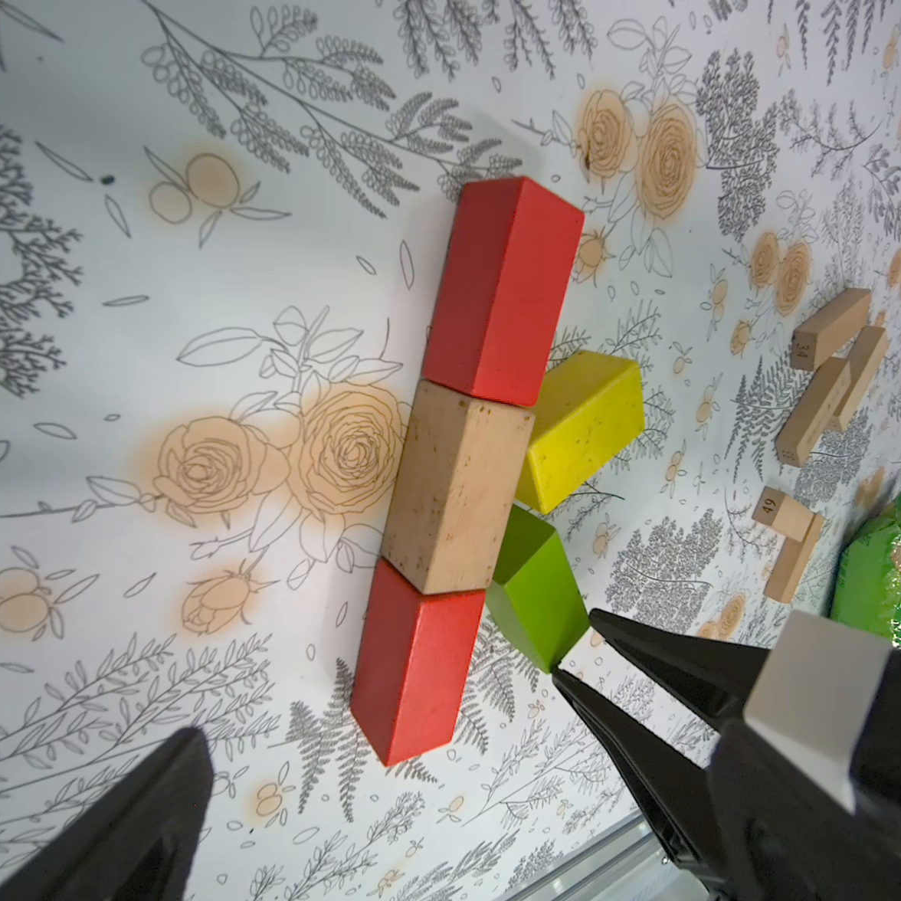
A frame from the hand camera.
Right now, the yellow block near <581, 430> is 11.6 cm from the gripper tips.
